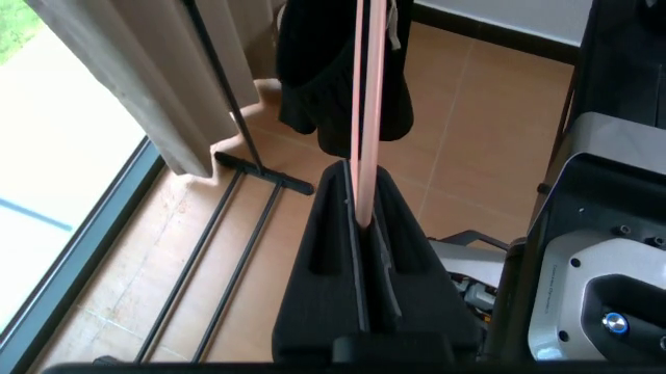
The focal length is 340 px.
Operator: Checking: how far is the point at column 582, row 267 from my camera right now?
Robot: 11.0 in
Operator: Give the range difference of the point at column 188, row 234 relative to the point at column 178, row 116.
Robot: 8.2 in
Operator: How far from the camera would you say the point at column 447, row 224 is?
Robot: 46.4 in
